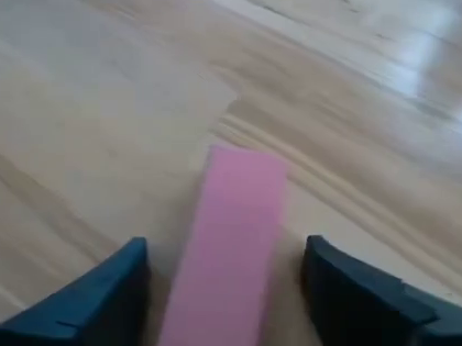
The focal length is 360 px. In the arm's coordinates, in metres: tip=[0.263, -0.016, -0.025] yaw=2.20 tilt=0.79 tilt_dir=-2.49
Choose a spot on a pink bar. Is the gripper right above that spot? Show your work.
Pink bar: at (228, 258)
Going straight down, the gripper lands at: (229, 254)
Gap right in the picture ≈ -0.002 m
Gap up in the picture ≈ -0.004 m
Picture right, in the arm's axes = (cos(yaw), sin(yaw)) = (cos(2.20), sin(2.20)) = (-0.589, 0.808)
Picture up, in the arm's axes = (-sin(yaw), cos(yaw)) = (-0.808, -0.589)
Move = gap right * picture right + gap up * picture up = -0.002 * (-0.589, 0.808) + (-0.004) * (-0.808, -0.589) = (0.004, 0.001) m
Goal = tip + move = (0.263, -0.016) + (0.004, 0.001) = (0.267, -0.015) m
Length of the move = sqrt(0.004^2 + 0.001^2) = 0.004 m
Lined up (within 0.02 m)? 0.004 < 0.02, so yes
